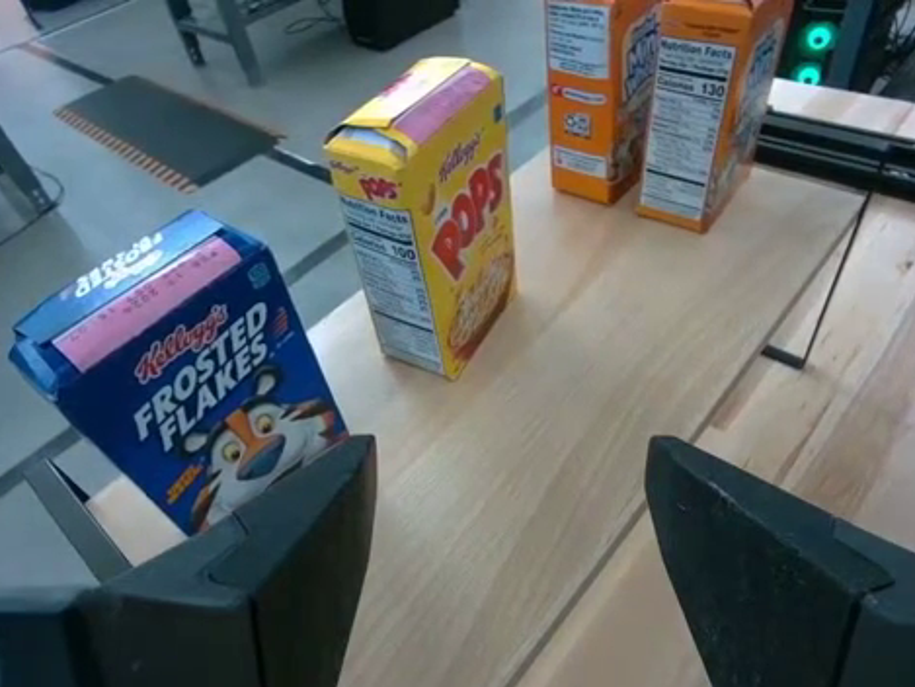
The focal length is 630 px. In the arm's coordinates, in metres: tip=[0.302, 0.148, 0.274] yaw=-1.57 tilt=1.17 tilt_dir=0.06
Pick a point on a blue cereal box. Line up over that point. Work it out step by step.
Blue cereal box: pixel (178, 371)
Where the gripper would land: below the picture
Gap right in the picture ≈ -0.100 m
Gap up in the picture ≈ 0.067 m
Picture right, in the arm's axes = (cos(yaw), sin(yaw)) = (cos(-1.57), sin(-1.57)) = (0.001, -1.000)
Picture up, in the arm's axes = (-sin(yaw), cos(yaw)) = (1.000, 0.001)
Move = gap right × picture right + gap up × picture up = -0.100 × (0.001, -1.000) + 0.067 × (1.000, 0.001) = (0.067, 0.100) m
New position = tip + move = (0.302, 0.148) + (0.067, 0.100) = (0.369, 0.248) m
Distance to move = √(0.067² + 0.100²) = 0.120 m
Lined up before the move (within 0.02 m)? 0.120 ≥ 0.02, so no
